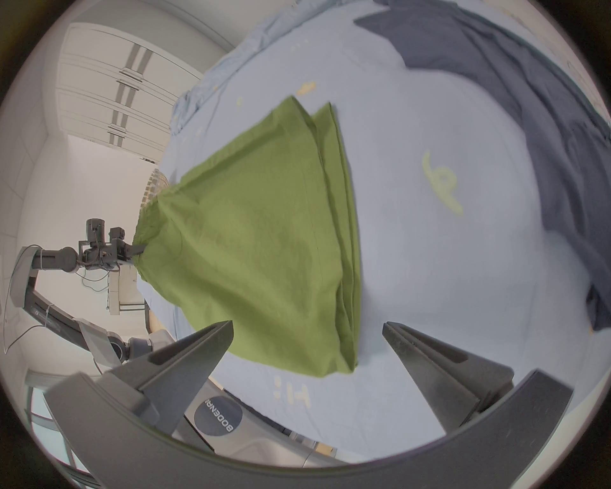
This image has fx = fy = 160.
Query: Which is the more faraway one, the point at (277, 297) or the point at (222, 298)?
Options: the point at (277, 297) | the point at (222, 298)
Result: the point at (222, 298)
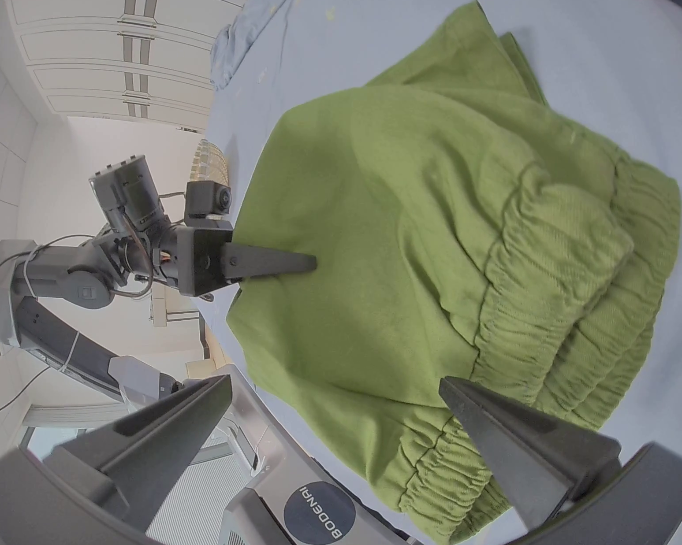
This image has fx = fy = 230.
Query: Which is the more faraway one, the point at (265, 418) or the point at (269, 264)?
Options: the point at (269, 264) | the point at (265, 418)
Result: the point at (265, 418)
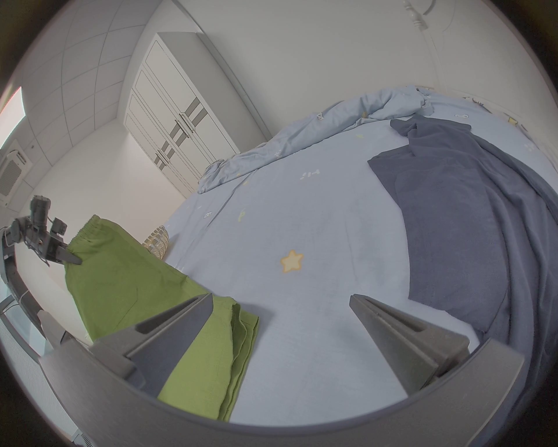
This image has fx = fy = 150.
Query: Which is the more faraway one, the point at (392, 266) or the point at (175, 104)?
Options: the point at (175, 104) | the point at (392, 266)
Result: the point at (175, 104)
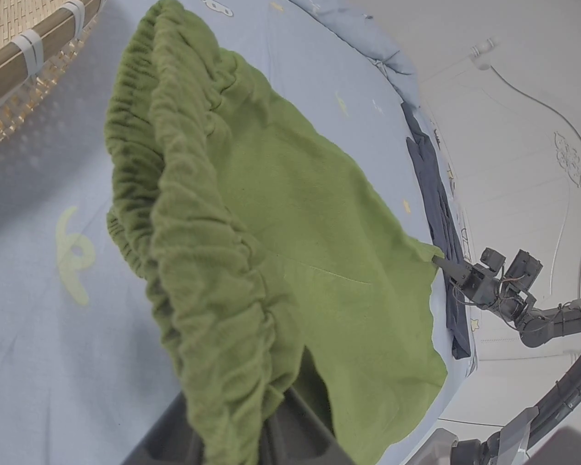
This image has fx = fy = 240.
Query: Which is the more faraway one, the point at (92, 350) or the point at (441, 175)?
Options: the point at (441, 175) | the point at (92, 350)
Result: the point at (441, 175)
